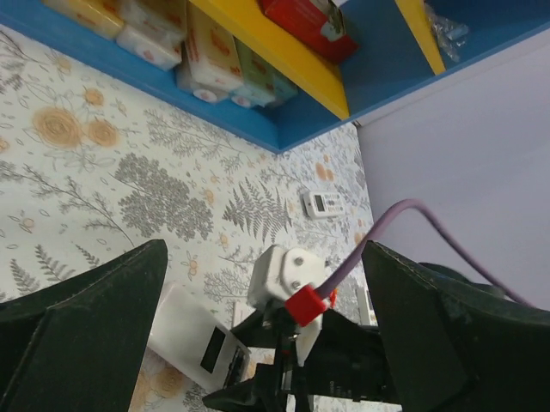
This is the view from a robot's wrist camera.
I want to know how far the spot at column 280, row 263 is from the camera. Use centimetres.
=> 21.8 cm
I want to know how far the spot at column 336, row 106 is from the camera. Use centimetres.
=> 46.4 cm
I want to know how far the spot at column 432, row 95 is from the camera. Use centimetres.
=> 89.5 cm
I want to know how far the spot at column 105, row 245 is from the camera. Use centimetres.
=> 30.2 cm
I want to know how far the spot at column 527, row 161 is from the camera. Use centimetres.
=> 72.1 cm
